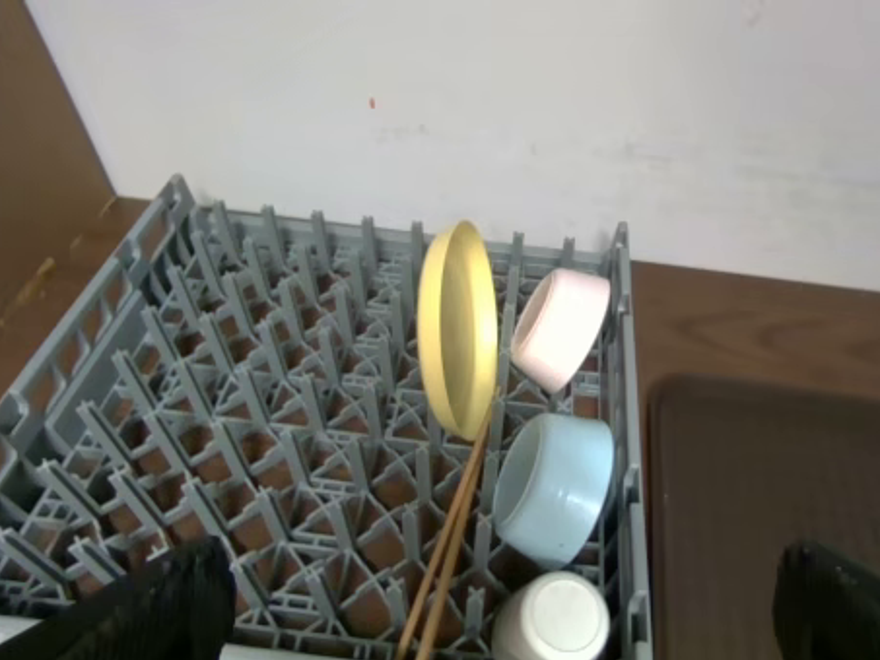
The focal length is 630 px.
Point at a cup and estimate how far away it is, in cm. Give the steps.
Position in the image: (550, 495)
Edges: (533, 559), (569, 415)
Apparent span = sqrt((569 - 533)^2 + (559 - 415)^2) = 148 px
Physical span ≈ 10.3 cm
Distance = focal length * physical span / apparent span = 630 * 10.3 / 148 = 43.8 cm
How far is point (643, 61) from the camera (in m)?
0.60
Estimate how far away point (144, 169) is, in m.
0.76
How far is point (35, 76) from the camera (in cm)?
64.4
